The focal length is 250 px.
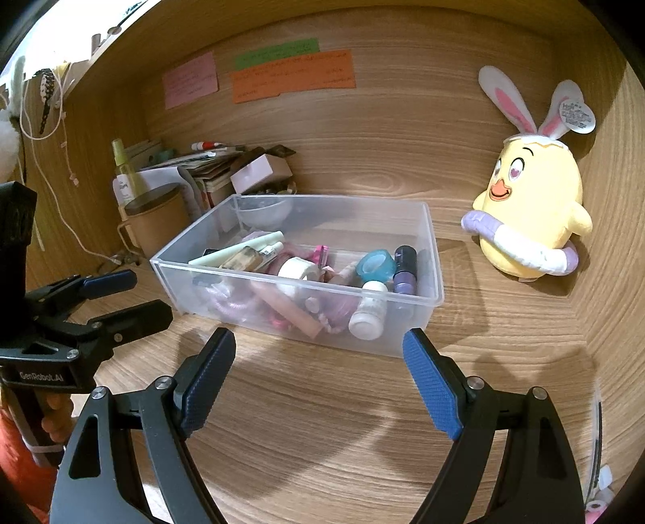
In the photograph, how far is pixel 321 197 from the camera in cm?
29.1

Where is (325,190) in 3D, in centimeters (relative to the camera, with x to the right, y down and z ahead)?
(1.2, -12.8, 40.3)

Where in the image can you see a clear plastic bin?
(433,258)

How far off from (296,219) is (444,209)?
234 mm

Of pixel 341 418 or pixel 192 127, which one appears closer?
pixel 341 418

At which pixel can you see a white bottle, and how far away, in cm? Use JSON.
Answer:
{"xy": [368, 310], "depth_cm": 16.3}

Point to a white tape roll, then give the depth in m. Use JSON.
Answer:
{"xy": [300, 268], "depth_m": 0.222}

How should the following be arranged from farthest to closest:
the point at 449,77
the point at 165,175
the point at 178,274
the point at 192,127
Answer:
the point at 192,127, the point at 165,175, the point at 449,77, the point at 178,274

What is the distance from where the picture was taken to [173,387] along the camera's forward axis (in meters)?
0.067

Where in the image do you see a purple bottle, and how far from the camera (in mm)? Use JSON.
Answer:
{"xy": [404, 268], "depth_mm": 243}

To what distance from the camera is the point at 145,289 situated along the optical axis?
0.988 feet

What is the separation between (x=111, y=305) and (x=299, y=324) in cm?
30.8

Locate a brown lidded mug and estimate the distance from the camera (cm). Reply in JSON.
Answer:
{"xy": [155, 218], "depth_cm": 27.2}

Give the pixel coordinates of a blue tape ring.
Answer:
[377, 264]

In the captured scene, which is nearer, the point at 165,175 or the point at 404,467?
the point at 404,467

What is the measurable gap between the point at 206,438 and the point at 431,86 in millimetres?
465

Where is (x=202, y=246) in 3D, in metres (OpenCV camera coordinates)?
(-0.140, -0.026, 0.279)

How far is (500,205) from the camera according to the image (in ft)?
0.696

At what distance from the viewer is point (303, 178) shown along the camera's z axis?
401mm

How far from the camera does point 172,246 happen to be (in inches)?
9.12

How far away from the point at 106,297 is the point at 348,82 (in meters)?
0.500

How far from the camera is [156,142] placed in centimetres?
40.9

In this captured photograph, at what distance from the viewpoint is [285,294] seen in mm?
177
